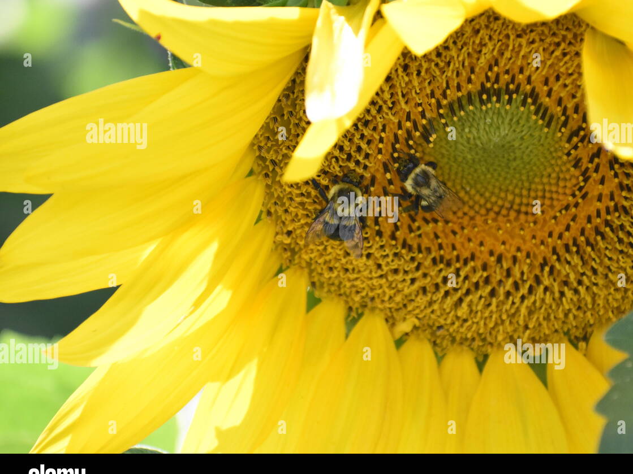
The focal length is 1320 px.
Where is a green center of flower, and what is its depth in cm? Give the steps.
Location: (500, 149)
Edges: (428, 131), (569, 165)
Apparent size = sqrt((569 - 428)**2 + (165 - 131)**2) = 145 px
True size ~ 3.3 cm
Depth = focal length * true size / apparent size = 1320 * 3.3 / 145 = 30.0 cm
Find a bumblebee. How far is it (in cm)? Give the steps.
Location: (340, 214)
Edges: (337, 240), (343, 175)
Apparent size = sqrt((343 - 337)**2 + (240 - 175)**2) = 65 px
True size ~ 1.5 cm
Depth = focal length * true size / apparent size = 1320 * 1.5 / 65 = 30.5 cm
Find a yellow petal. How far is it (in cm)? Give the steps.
Location: (167, 133)
Edges: (32, 181), (297, 62)
Apparent size = sqrt((297 - 32)**2 + (181 - 62)**2) = 290 px
True size ~ 5.8 cm
Depth = focal length * true size / apparent size = 1320 * 5.8 / 290 = 26.4 cm
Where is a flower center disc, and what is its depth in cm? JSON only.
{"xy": [505, 181], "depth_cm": 30.2}
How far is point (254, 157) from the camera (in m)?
0.30
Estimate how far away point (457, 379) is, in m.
0.33
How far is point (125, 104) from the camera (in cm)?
26.4
